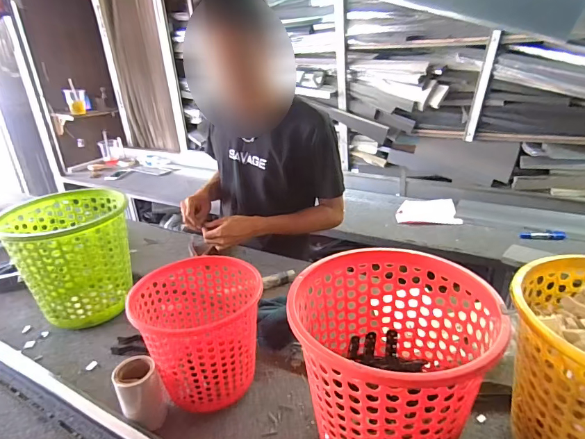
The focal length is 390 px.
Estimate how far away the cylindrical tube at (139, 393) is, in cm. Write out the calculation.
Edges: (129, 357), (154, 430)
True size ≈ 12.1 cm
Apparent size = √((154 - 129)² + (430 - 357)²) = 77 px
Distance from the camera = focal length × true size / apparent size = 390 × 12.1 / 77 = 61.3 cm
